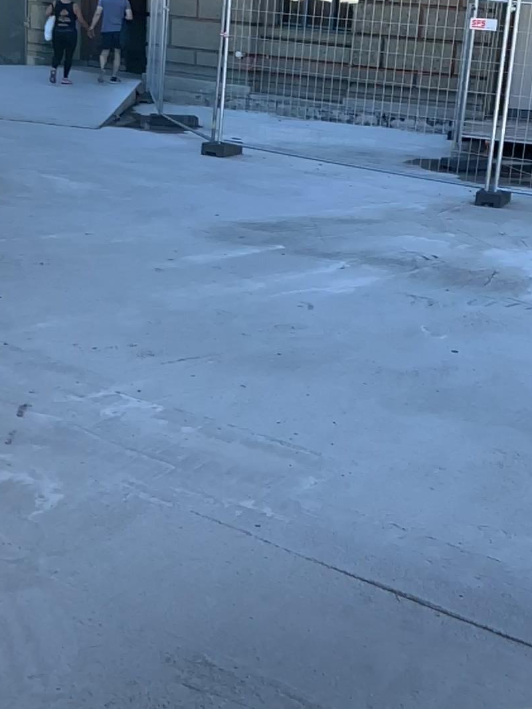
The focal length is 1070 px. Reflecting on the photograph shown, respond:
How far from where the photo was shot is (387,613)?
8.67ft

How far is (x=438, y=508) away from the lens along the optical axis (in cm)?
325

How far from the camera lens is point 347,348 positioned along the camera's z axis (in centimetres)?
479

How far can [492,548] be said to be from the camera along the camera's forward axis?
3.02 m

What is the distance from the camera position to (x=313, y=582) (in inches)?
109

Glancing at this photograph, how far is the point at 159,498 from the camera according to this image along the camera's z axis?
3177mm

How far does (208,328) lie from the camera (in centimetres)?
493

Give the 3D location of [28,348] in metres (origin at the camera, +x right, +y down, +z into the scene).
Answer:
(-0.97, -0.03, 4.45)

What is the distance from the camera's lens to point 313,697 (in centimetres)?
231

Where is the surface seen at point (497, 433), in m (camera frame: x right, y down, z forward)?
(0.85, 0.29, 3.91)

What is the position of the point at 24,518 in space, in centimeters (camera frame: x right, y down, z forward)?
(-65, 44, 300)

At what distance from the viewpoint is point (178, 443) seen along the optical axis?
3608 millimetres
